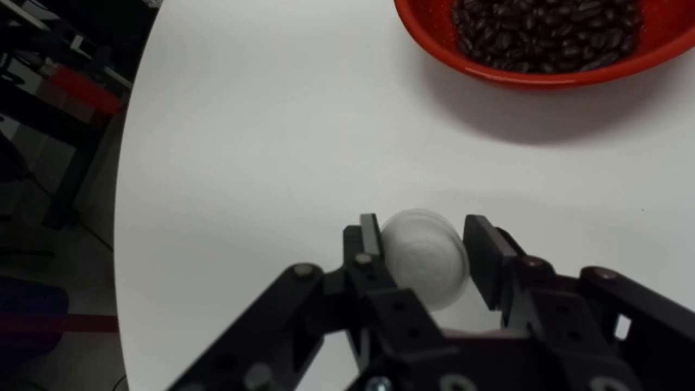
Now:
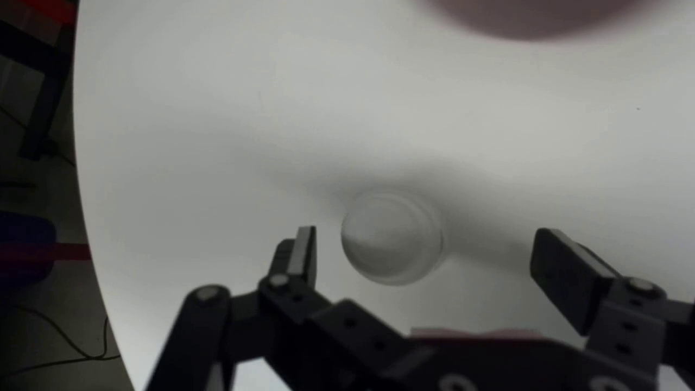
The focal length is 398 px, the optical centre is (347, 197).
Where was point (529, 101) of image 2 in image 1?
[546, 200]
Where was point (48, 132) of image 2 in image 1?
[73, 203]
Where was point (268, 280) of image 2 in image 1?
on the gripper
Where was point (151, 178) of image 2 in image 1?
[185, 264]
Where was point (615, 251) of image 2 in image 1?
hidden
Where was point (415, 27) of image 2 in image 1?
[436, 131]
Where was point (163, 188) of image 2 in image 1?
[196, 274]
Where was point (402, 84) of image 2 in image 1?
[425, 182]
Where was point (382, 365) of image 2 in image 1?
on the gripper
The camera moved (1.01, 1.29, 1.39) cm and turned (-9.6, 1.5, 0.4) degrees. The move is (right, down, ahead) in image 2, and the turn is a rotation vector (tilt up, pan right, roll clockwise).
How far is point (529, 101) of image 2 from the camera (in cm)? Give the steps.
Same point in image 1: (546, 200)
Lens distortion: small
Corrected for the turn = (546, 200) rotated by (9.6, -1.5, -0.4) degrees = (535, 132)
Disparity in y = 132 − 101 = 31 px
Pixels from centre = 132 − 197 = -65 px
Depth = (focal length × move down − pixels from centre × move ahead) ÷ disparity = (398 × 1.29 − (-65) × 1.39) ÷ 31 = (513.42 − (-90.35)) ÷ 31 = 603.77 ÷ 31 = 19.5 cm
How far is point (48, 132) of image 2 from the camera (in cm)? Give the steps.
Same point in image 1: (73, 203)
Lens distortion: small
Corrected for the turn = (73, 203) rotated by (9.6, -1.5, -0.4) degrees = (54, 137)
Disparity in x = 54 − 48 = 6 px, too small to triangulate
Depth by eye ≈ 137.4 cm
